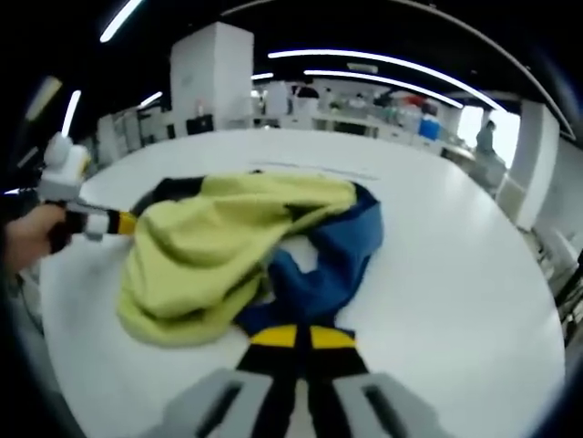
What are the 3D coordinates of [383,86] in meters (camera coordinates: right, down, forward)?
(2.663, -4.768, 4.208)

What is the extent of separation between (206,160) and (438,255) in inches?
22.99

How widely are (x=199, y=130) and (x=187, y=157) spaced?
7.032ft

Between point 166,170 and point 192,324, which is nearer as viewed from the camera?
point 192,324

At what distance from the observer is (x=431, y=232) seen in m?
0.23

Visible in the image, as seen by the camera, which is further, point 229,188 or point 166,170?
point 166,170

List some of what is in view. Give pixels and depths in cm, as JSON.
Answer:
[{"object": "garment", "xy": [246, 247], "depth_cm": 15.0}]

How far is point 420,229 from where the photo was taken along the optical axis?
22.8 centimetres

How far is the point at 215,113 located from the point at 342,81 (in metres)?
4.83

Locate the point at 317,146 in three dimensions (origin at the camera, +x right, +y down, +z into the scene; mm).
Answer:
(61, -295, 573)

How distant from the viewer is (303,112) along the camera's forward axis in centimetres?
201.6

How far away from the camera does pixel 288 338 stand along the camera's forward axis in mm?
94

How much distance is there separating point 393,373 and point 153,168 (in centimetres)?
78.6

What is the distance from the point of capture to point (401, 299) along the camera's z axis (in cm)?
14.6

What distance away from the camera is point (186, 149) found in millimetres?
679

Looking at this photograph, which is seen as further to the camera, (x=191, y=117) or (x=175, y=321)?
(x=191, y=117)

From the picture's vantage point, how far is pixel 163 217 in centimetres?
14.1

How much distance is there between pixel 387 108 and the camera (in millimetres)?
4160
